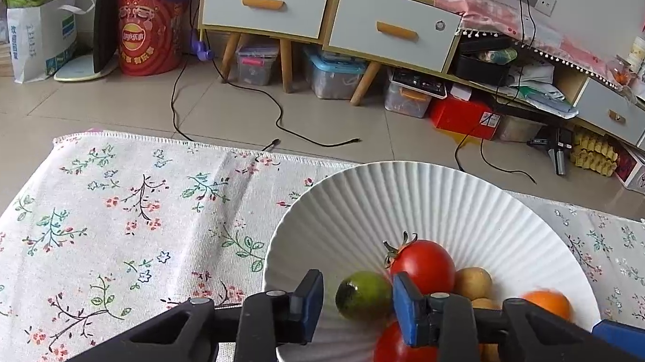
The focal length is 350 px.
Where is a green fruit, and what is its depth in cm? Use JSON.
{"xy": [364, 295], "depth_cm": 16.4}
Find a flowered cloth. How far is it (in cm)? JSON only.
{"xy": [125, 216], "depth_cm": 20.8}
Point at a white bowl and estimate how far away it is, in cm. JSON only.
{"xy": [415, 193], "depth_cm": 24.9}
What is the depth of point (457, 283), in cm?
20.8
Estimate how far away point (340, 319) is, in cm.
17.3
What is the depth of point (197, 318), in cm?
8.3
